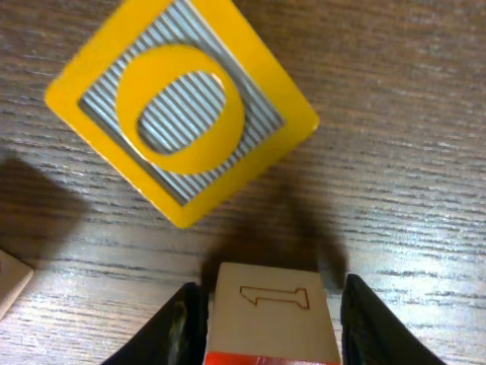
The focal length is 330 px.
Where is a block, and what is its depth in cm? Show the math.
Position in the image: (269, 329)
Opposite edges: (212, 313), (328, 313)
Size in the image = 328 - 212 = 116 px
Physical size ≈ 2.9 cm
Distance = focal length * physical size / size in the image = 330 * 2.9 / 116 = 8.2 cm
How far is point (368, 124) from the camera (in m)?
0.081
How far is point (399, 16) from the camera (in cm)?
7.1
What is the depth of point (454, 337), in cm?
10.9
